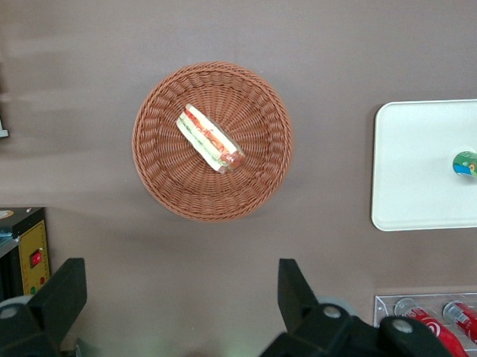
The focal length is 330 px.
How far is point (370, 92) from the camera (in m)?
0.613
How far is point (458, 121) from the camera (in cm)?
62.2
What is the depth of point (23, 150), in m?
0.617
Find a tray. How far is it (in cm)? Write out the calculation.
Location: (414, 171)
Edge pixels: (423, 101), (423, 229)
Apparent span = 229 - 101 = 128 px
Real span ~ 25.4 cm
Depth = focal length * real span / apparent span = 330 * 25.4 / 128 = 65.5 cm
